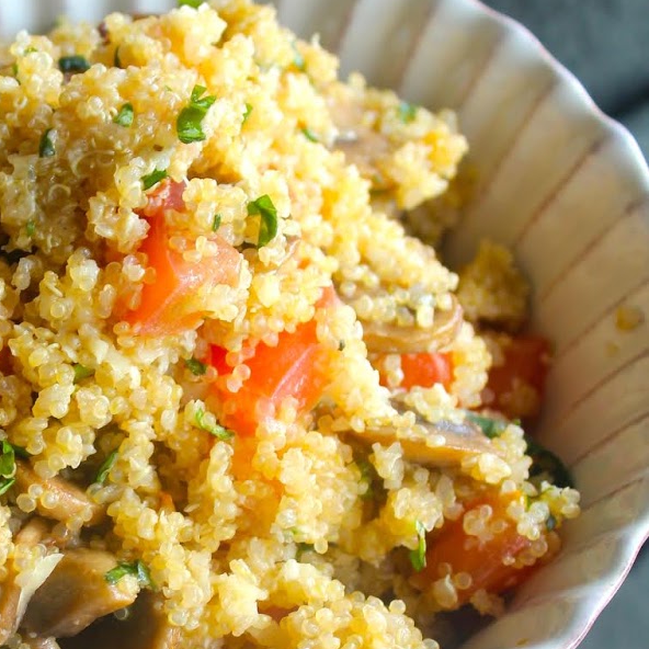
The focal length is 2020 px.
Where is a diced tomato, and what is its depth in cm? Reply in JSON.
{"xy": [175, 274], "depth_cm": 28.6}
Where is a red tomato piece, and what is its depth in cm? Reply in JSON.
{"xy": [481, 553], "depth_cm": 30.4}
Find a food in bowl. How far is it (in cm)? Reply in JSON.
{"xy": [84, 398], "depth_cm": 28.6}
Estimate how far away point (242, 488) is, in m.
0.295
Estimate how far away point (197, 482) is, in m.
0.294
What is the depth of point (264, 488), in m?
0.294
